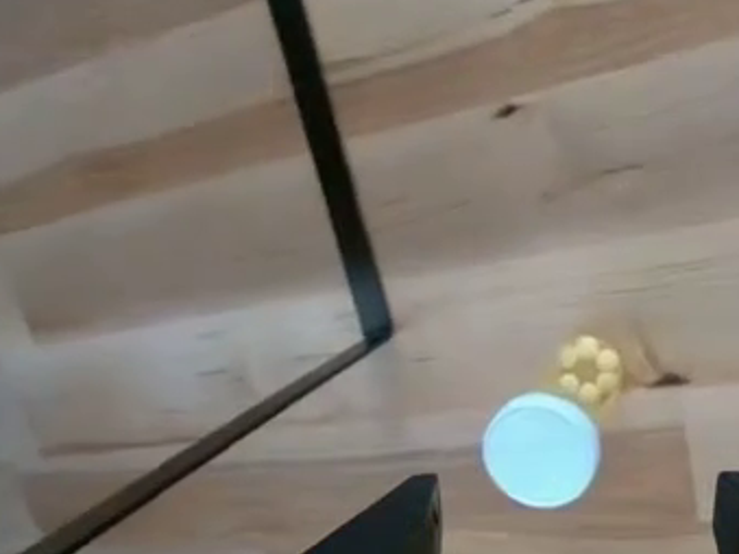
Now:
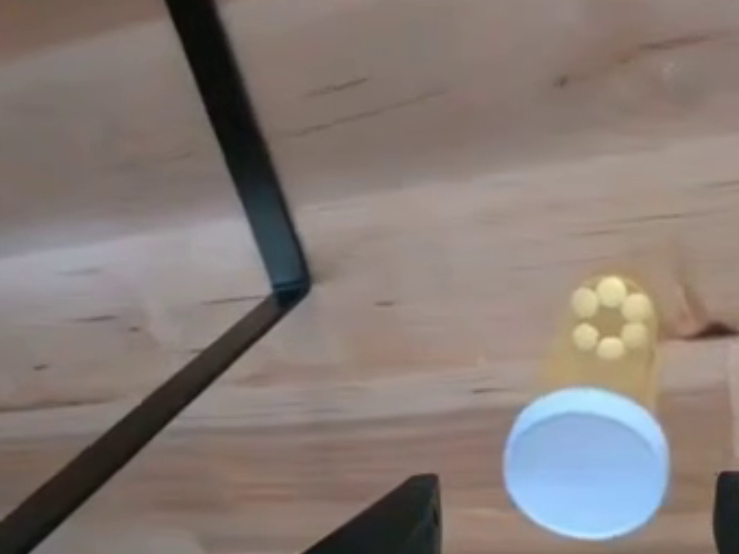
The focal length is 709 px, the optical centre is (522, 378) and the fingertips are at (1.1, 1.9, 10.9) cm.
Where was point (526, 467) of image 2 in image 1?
[500, 449]
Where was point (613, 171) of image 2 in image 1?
[586, 258]
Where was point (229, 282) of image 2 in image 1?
[315, 341]
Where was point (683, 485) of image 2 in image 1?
[658, 512]
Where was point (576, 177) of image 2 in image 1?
[561, 263]
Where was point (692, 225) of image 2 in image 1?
[645, 298]
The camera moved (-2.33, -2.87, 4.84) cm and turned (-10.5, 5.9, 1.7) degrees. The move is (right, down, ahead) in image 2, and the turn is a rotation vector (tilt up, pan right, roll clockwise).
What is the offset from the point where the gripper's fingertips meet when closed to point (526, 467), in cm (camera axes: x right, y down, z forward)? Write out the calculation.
Same point in image 1: (500, 449)
Lens distortion: small
Corrected for the turn = (500, 449) rotated by (10.5, -5.9, -1.7) degrees = (427, 320)
Shift in y = 320 - 467 = -147 px
Pixels from centre = 320 - 378 = -58 px
Depth = (focal length · move down - pixels from centre · move ahead) / shift = (709 · (-2.87) - (-58) · 4.84) / (-147) = (-2034.83 - (-280.72)) / (-147) = -1754.11 / (-147) = 11.9 cm
Right of the camera = (x - centre x) · depth / focal length = (526 - 522) · 11.9 / 709 = 0.1 cm
Down from the camera = (y - centre y) · depth / focal length = (467 - 378) · 11.9 / 709 = 1.5 cm
Offset = (right, down, depth) - fingertips = (0.1, 1.5, 11.9) - (1.1, 1.9, 10.9) = (-1.0, -0.4, 1.0) cm
Would the fingertips close on that exact spot? maybe
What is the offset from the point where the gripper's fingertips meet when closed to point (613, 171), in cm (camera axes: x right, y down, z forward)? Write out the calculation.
Same point in image 1: (586, 258)
Lens distortion: small
Corrected for the turn = (586, 258) rotated by (10.5, -5.9, -1.7) degrees = (508, 118)
Shift in x = 508 - 613 = -105 px
Pixels from centre = 508 - 522 = -14 px
Depth = (focal length · move right - pixels from centre · move ahead) / shift = (709 · (-2.33) - (-14) · 4.84) / (-105) = (-1651.97 - (-67.76)) / (-105) = -1584.21 / (-105) = 15.1 cm
Right of the camera = (x - centre x) · depth / focal length = (613 - 522) · 15.1 / 709 = 1.9 cm
Down from the camera = (y - centre y) · depth / focal length = (171 - 378) · 15.1 / 709 = -4.4 cm
Offset = (right, down, depth) - fingertips = (1.9, -4.4, 15.1) - (1.1, 1.9, 10.9) = (0.8, -6.3, 4.2) cm
Would the fingertips close on that exact spot? no
